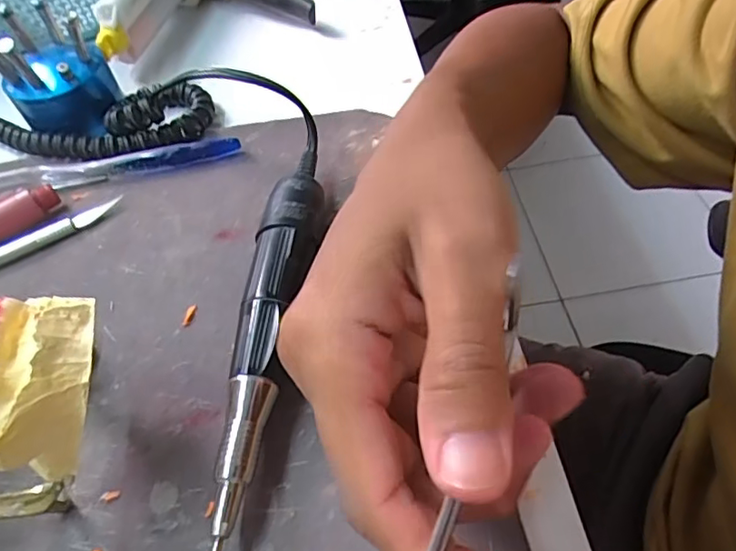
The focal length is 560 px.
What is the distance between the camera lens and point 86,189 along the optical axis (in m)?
0.311

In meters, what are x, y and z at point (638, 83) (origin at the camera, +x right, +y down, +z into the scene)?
(0.151, -0.108, 0.306)

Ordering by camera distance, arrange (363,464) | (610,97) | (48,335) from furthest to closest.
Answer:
(610,97) → (48,335) → (363,464)

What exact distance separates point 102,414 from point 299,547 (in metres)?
0.099

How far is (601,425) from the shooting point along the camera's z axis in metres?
0.479

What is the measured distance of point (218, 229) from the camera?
28.8 centimetres

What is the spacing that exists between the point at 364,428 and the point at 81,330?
0.313 ft

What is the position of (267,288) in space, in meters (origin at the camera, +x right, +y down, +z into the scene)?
(-0.041, 0.005, 0.228)

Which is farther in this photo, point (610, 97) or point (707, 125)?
point (610, 97)

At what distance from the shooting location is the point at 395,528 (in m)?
0.132

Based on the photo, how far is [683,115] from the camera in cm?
30.2

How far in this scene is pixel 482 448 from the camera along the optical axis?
12.0 centimetres

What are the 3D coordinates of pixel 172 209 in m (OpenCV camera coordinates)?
(-0.105, -0.036, 0.299)

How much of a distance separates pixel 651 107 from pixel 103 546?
33.5 cm

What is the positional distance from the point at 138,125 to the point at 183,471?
196 mm

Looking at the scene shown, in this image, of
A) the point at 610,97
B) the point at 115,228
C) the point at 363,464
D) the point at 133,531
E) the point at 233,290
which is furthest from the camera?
the point at 610,97

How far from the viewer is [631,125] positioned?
0.329m

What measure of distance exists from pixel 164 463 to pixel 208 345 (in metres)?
0.051

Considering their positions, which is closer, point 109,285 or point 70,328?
point 70,328

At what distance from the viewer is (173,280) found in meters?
0.270

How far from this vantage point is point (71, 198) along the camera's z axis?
309 millimetres

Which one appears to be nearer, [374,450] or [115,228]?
[374,450]

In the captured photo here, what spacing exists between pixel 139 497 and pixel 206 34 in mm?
372
